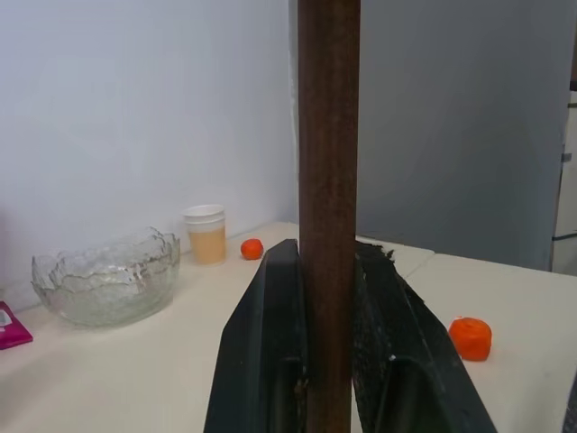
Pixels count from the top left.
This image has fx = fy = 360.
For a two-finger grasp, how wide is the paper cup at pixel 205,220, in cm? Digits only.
6.1
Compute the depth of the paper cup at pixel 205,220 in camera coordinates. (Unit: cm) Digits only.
61.1
